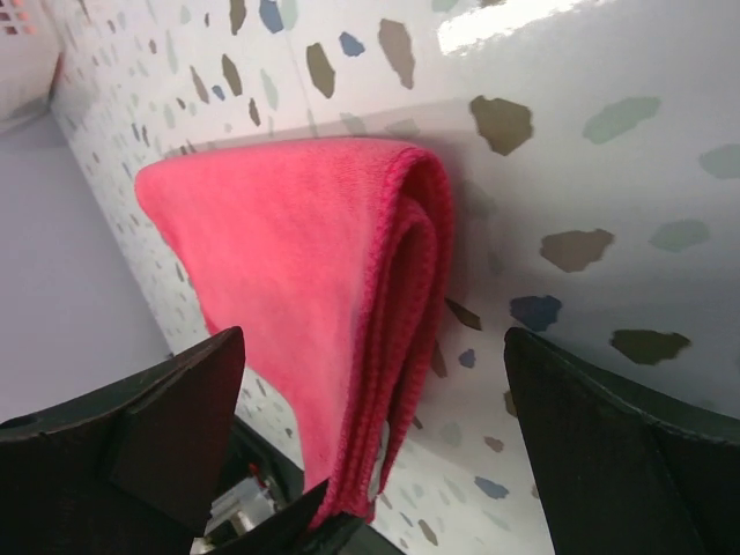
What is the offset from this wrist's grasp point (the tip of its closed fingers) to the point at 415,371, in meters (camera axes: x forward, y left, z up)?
(0.007, -0.014, -0.012)

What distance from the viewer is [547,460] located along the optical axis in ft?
0.377

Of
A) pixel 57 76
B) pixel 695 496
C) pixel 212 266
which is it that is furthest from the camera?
pixel 57 76

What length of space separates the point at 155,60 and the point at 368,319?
0.241m

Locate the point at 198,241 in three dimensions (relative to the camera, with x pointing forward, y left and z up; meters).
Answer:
(0.298, 0.119, 0.029)

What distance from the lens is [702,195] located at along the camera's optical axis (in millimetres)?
93

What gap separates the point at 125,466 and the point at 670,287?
120mm

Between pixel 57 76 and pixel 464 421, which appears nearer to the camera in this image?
pixel 464 421

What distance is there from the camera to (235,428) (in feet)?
1.817

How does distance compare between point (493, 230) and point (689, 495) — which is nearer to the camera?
point (689, 495)

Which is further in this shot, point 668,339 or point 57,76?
point 57,76

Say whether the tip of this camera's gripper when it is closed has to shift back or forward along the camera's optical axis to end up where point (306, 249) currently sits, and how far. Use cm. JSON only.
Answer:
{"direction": "forward", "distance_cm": 4.6}

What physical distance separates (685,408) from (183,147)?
1.011 ft

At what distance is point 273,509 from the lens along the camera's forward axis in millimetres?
550

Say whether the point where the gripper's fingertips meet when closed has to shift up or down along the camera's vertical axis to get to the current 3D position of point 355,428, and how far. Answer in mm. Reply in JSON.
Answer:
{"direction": "down", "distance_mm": 26}

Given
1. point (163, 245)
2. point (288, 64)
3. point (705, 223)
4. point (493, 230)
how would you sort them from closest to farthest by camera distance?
1. point (705, 223)
2. point (493, 230)
3. point (288, 64)
4. point (163, 245)

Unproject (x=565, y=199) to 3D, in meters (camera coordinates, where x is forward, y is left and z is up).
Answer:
(0.116, -0.048, 0.022)

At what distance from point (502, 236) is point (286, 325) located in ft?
0.491

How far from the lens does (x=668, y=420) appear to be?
0.074 meters

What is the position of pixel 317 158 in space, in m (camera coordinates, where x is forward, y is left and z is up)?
(0.160, 0.022, 0.044)

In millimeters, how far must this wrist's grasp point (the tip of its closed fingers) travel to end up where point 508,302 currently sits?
44

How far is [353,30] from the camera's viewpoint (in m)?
0.144

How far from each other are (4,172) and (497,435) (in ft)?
2.408

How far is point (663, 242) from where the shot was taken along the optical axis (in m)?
0.102

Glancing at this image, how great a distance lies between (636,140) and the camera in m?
0.097

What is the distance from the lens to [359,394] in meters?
0.137

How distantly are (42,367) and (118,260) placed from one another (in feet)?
0.617
